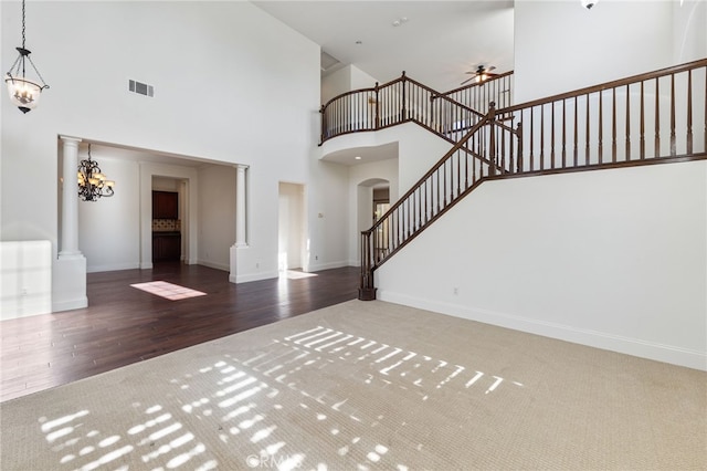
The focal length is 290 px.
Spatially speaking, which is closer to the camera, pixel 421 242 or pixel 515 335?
pixel 515 335

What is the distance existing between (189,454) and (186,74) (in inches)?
244

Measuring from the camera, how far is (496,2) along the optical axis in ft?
20.7

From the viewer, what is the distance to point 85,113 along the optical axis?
173 inches

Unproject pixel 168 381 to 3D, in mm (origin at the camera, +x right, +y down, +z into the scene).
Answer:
(-1492, 1180, 2342)

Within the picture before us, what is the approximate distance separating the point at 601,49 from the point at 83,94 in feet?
25.6

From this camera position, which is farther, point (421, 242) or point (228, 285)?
point (228, 285)

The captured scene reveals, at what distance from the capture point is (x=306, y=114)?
7691 mm

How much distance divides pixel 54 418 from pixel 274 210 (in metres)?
5.43

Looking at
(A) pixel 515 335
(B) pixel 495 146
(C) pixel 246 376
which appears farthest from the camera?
(B) pixel 495 146

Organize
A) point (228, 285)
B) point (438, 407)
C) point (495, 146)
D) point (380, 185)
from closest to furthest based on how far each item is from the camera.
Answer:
point (438, 407) < point (495, 146) < point (228, 285) < point (380, 185)

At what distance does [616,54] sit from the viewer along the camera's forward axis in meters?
4.25

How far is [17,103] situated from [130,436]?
394 cm

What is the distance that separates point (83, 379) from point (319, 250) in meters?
5.98

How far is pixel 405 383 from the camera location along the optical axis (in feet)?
7.73

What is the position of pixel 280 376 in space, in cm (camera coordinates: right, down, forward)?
(-62, 119, 244)

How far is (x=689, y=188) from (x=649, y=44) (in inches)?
111

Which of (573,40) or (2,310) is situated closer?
(2,310)

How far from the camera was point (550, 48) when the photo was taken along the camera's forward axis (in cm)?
475

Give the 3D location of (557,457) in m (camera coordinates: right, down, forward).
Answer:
(1.11, 1.21, 1.58)

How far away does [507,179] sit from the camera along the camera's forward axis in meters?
3.66

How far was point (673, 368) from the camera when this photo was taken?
102 inches

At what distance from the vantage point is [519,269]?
11.6 ft
